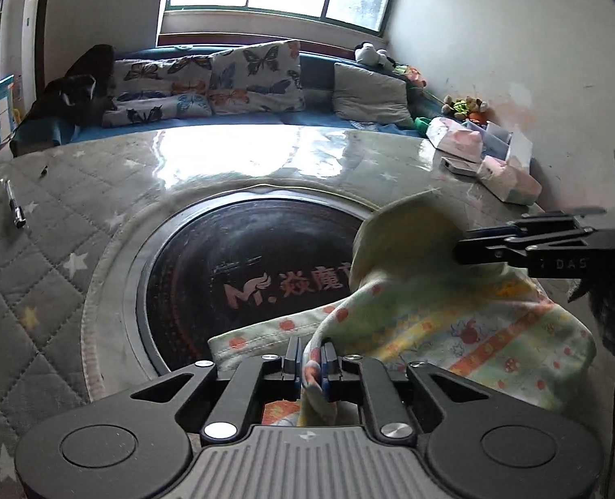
Query: How far off is the point at 127,123 from whoever took this picture? Measure in m.
Result: 1.22
Query: The point at 127,123 and the point at 365,442: distance? Measure in m.
Result: 1.64
Query: Is the point at 121,205 located more distant from the camera compared to the point at 375,130?
Result: No
Query: Checking: how far is the point at 365,442 from my camera right now? Measure in m.
Result: 0.05
Query: please estimate depth for the point at 498,155
Measure in m.
Result: 1.47
Query: What's the depth of the point at 214,283 in this frame? Measure in m.
Result: 0.21
